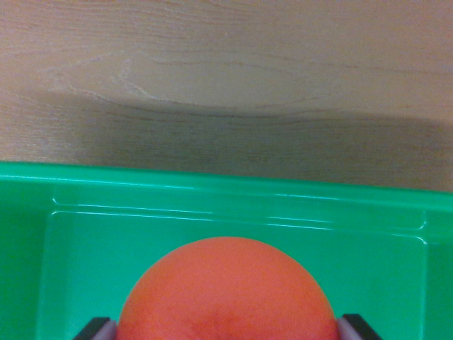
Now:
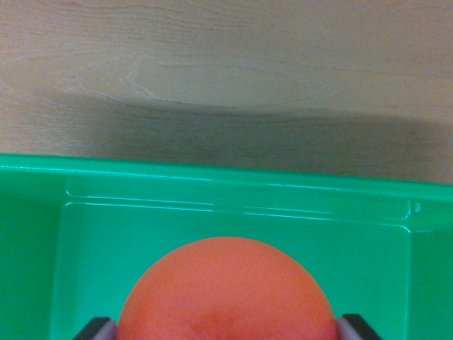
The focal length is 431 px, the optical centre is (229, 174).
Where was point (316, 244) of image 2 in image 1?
[324, 257]
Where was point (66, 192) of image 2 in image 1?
[53, 200]
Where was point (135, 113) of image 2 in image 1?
[128, 114]
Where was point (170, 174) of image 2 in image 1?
[162, 184]
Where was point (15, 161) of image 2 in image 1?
out of view
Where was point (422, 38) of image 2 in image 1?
[438, 33]
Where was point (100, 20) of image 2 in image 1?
[89, 14]
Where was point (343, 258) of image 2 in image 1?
[353, 272]
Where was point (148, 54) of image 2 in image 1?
[141, 50]
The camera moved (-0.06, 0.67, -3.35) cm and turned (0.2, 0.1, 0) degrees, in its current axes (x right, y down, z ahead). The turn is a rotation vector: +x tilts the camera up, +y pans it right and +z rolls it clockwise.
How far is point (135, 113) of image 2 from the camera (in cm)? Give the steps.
Match in image 1: (128, 114)
Lens distortion: small
Without the rotation = (128, 114) rotated by (-0.2, -0.1, 0) degrees = (127, 116)
Disparity in x = 127 − 135 = -8 px, too small to triangulate
Depth ≈ 44.0 cm
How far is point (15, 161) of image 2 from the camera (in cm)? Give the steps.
Match in image 1: out of view, so can't triangulate
Depth ≈ 30.4 cm
